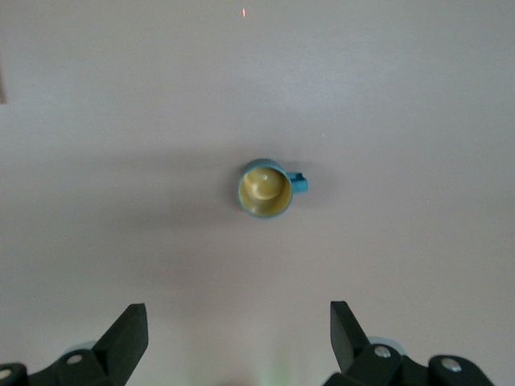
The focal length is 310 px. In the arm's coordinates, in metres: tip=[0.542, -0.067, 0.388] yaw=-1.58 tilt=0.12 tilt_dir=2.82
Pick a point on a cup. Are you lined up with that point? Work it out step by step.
Cup: at (267, 188)
Spot straight below the gripper: (259, 177)
Error right in the image ≈ 0.014 m
Error up in the image ≈ -0.018 m
Image right, in the arm's axes = (cos(yaw), sin(yaw)) = (cos(-1.58), sin(-1.58)) = (-0.009, -1.000)
Image up, in the arm's axes = (-sin(yaw), cos(yaw)) = (1.000, -0.009)
Move = error right · image right + error up · image up = 0.014 · (-0.009, -1.000) + (-0.018) · (1.000, -0.009) = (-0.018, -0.014) m
Target = tip + move = (0.542, -0.067) + (-0.018, -0.014) = (0.524, -0.081) m
Distance to move = √((-0.018)² + (-0.014)²) = 0.023 m
Lined up (within 0.02 m)? 0.023 ≥ 0.02, so no
